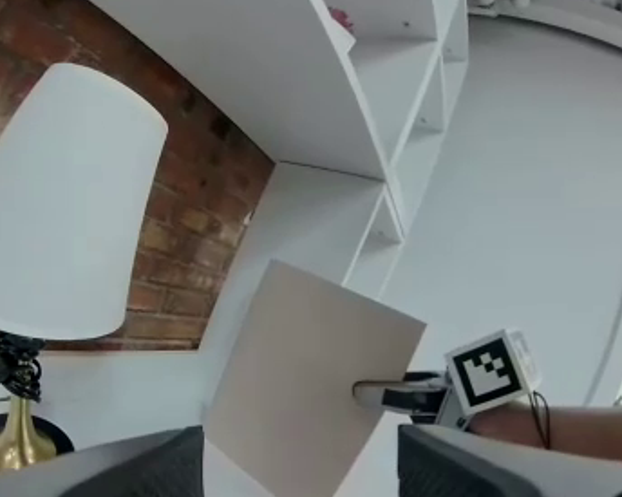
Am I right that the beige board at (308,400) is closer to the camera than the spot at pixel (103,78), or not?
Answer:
No
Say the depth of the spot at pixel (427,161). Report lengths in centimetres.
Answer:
Somewhere near 70.3cm.
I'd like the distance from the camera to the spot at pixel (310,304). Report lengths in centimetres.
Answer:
Roughly 35.7cm from the viewpoint.
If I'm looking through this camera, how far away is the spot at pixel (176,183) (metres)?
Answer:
Depth: 0.456m.
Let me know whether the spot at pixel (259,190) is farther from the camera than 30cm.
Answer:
Yes
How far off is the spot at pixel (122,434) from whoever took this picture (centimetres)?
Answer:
I'd estimate 28.2cm.
